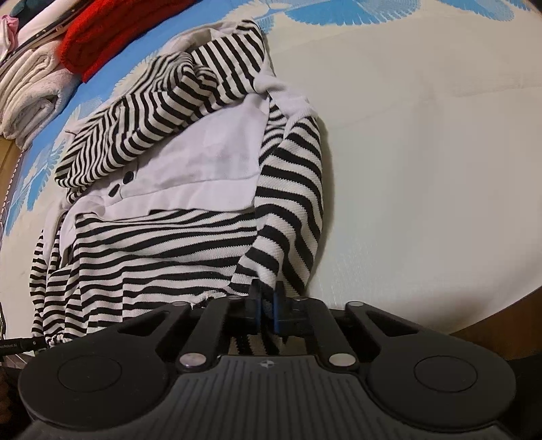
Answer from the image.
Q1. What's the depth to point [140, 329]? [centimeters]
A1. About 7.1 centimeters.

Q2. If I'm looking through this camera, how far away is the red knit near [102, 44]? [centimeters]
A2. About 56.5 centimeters.

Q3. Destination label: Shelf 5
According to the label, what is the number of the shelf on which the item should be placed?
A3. The item should be placed on shelf 5.

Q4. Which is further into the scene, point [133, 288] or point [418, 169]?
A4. Point [133, 288].

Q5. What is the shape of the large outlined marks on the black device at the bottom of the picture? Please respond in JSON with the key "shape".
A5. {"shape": "round"}

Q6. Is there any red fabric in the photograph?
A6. Yes, there is.

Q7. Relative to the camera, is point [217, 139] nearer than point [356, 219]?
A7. No.

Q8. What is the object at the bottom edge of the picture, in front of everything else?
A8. It is a black robotic gripper.

